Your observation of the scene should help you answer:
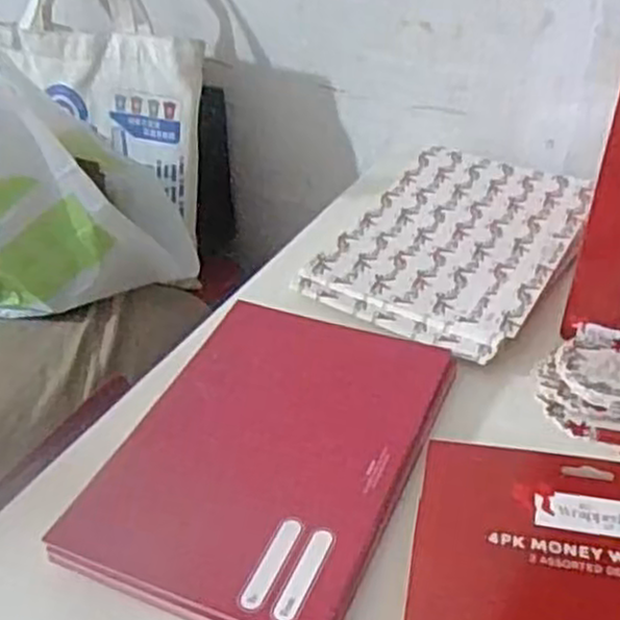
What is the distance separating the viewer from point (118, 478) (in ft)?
1.601

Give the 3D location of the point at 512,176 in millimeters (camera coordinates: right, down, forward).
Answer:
(191, -124, 784)

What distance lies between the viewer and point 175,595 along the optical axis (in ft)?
1.367

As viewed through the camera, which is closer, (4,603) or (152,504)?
(4,603)

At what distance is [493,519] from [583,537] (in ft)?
0.165

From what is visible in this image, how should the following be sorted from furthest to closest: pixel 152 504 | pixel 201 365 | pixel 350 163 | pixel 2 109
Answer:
pixel 350 163 > pixel 2 109 > pixel 201 365 > pixel 152 504

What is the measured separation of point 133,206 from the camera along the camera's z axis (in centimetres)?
89.4

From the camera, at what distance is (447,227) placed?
28.11 inches

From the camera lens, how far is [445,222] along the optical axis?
28.32 inches

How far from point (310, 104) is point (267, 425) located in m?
0.512

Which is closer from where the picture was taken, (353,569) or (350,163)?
(353,569)

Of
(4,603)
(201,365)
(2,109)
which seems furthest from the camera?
(2,109)

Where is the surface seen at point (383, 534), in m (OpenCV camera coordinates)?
(0.043, 0.133, 0.456)

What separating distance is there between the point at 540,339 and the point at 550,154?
284 mm

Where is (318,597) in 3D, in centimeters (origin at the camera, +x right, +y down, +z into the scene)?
(0.4, 15.8, 41.7)

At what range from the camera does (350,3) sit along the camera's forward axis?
2.822 ft

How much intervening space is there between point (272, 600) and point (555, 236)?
428mm

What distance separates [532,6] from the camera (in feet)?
2.546

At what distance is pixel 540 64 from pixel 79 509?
601mm

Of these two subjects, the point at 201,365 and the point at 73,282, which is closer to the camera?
the point at 201,365

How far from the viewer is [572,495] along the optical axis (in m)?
0.475

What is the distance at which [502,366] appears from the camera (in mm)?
579

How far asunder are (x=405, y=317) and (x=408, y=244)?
9.9cm
